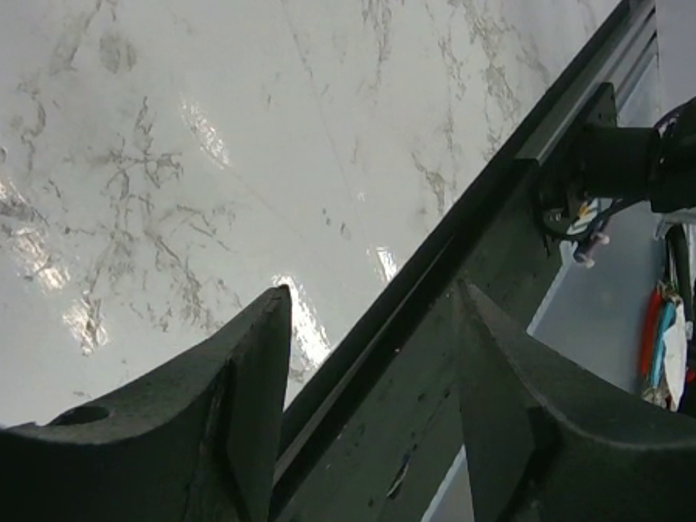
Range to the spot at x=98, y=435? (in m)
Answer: About 0.064 metres
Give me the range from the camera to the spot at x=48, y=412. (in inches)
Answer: About 7.8 inches
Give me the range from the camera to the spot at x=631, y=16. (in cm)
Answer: About 64.8 centimetres
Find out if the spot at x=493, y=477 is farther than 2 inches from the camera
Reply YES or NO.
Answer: YES
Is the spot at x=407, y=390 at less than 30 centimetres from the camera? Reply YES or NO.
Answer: NO
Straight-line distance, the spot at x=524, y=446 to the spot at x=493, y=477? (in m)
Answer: About 0.024 metres
